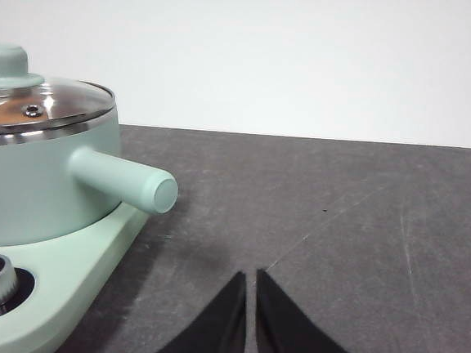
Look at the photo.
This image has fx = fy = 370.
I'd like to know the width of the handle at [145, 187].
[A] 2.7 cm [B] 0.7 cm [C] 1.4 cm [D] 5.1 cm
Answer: [A] 2.7 cm
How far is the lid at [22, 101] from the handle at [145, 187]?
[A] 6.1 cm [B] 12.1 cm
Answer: [B] 12.1 cm
